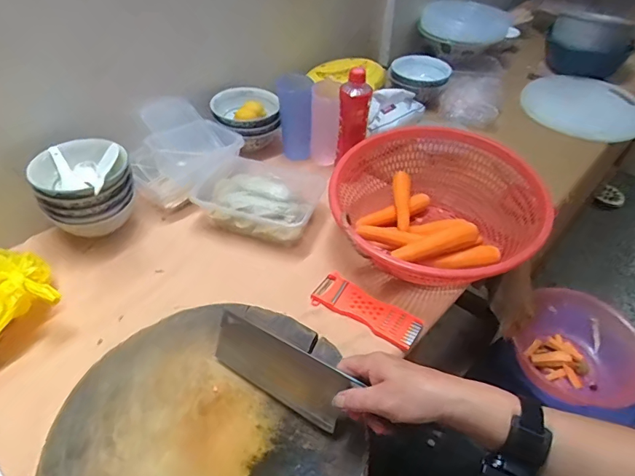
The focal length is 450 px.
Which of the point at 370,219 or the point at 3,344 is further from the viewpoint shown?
the point at 370,219

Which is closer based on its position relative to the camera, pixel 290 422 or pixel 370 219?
pixel 290 422

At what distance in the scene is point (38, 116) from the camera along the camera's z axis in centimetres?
92.1

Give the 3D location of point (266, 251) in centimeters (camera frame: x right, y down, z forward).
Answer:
(-8.9, 2.4, 78.1)

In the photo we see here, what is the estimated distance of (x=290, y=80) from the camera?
87.1 centimetres

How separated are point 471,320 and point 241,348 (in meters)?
1.198

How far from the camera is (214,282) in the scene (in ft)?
2.373

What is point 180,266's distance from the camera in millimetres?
749

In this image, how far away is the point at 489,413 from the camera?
41.4 cm

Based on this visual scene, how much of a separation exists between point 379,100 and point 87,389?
2.476ft

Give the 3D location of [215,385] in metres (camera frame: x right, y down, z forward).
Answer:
(-0.128, 0.186, 0.563)

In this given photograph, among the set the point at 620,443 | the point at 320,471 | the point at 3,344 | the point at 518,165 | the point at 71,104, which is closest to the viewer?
the point at 620,443

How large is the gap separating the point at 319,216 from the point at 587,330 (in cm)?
62.3

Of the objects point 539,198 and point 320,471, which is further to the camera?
point 539,198

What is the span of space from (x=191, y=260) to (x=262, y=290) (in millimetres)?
140

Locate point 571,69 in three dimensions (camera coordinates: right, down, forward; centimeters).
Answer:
(80.4, -53.4, 141.2)

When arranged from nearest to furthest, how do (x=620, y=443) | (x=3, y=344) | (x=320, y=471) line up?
(x=620, y=443) < (x=320, y=471) < (x=3, y=344)

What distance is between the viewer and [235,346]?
1.846 feet

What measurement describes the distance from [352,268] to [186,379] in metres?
0.325

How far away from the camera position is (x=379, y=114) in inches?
37.75

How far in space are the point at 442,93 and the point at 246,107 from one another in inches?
20.89

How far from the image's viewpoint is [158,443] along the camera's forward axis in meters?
0.512

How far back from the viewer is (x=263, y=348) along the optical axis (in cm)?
55.9
